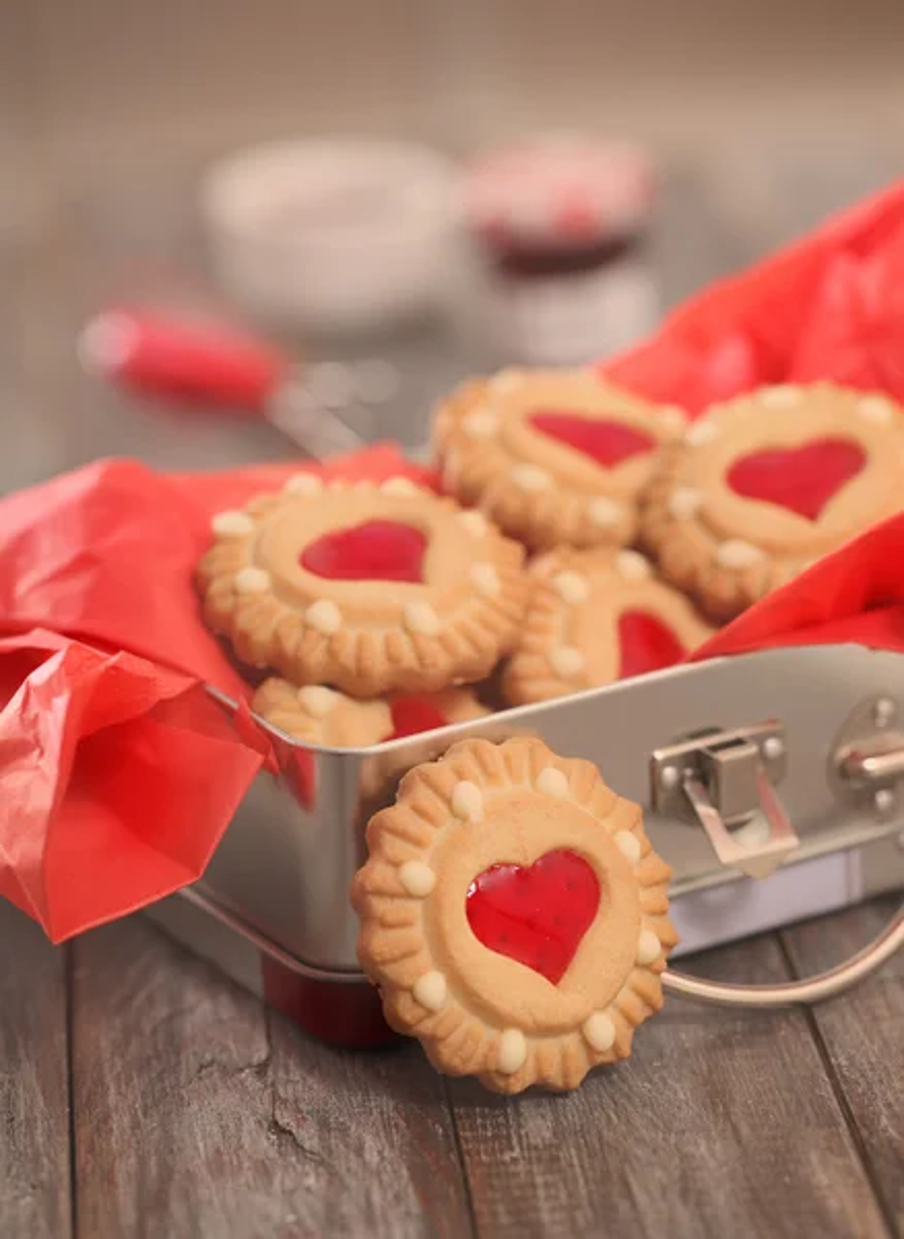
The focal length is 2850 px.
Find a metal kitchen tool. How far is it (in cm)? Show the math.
Pixel: (240, 374)
Endpoints: (83, 333), (389, 399)
Size in the image = √((389 − 83)² + (399 − 333)²) = 313 px
Actual size ≈ 10.4 cm
Depth = focal length × actual size ÷ size in the image = 2850 × 10.4 ÷ 313 = 94.7 cm
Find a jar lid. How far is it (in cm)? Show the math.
Pixel: (560, 193)
Endpoints: (467, 199), (651, 184)
Size in the image = √((651 − 467)² + (199 − 184)²) = 185 px
Actual size ≈ 6.4 cm
Depth = focal length × actual size ÷ size in the image = 2850 × 6.4 ÷ 185 = 98.6 cm
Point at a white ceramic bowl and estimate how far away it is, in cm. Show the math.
Pixel: (333, 230)
Endpoints: (207, 228), (457, 230)
Size in the image = √((457 − 207)² + (230 − 228)²) = 250 px
Actual size ≈ 8.6 cm
Depth = focal length × actual size ÷ size in the image = 2850 × 8.6 ÷ 250 = 98.0 cm
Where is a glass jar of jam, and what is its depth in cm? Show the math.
Pixel: (564, 246)
Endpoints: (552, 139), (578, 362)
Size in the image = √((578 − 552)² + (362 − 139)²) = 225 px
Actual size ≈ 7.7 cm
Depth = focal length × actual size ÷ size in the image = 2850 × 7.7 ÷ 225 = 97.5 cm
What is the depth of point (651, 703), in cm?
67.3
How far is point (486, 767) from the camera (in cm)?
66.2
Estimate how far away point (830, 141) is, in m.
1.146
